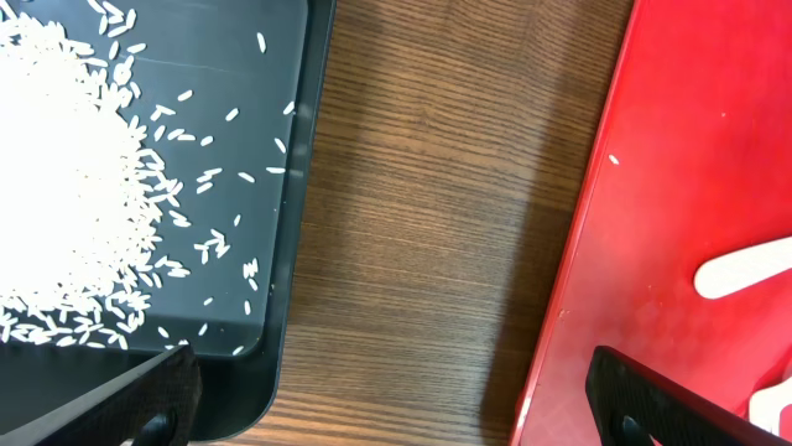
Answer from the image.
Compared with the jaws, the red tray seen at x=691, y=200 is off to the right.
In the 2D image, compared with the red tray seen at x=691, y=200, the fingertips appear lower.
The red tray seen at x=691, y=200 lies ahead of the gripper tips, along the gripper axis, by 0.122 m.
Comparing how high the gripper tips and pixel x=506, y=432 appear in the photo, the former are higher.
